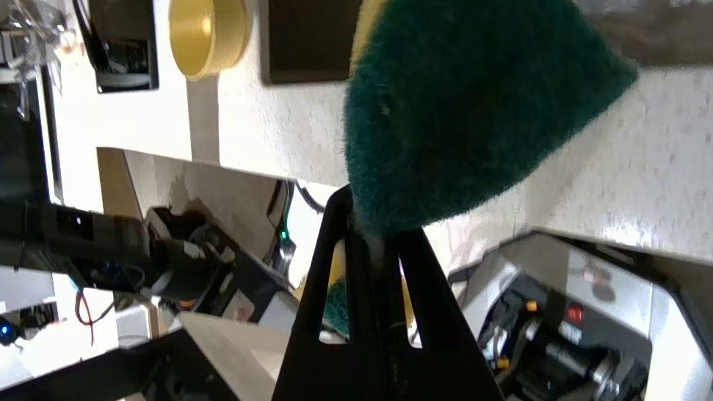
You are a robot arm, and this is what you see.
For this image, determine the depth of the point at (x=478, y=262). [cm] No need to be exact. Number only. 111
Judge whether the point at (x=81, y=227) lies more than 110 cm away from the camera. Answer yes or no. No
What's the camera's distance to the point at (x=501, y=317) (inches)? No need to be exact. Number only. 42
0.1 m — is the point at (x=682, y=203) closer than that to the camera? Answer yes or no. No
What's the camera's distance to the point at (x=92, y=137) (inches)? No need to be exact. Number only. 41
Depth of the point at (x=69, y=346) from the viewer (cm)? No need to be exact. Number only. 143
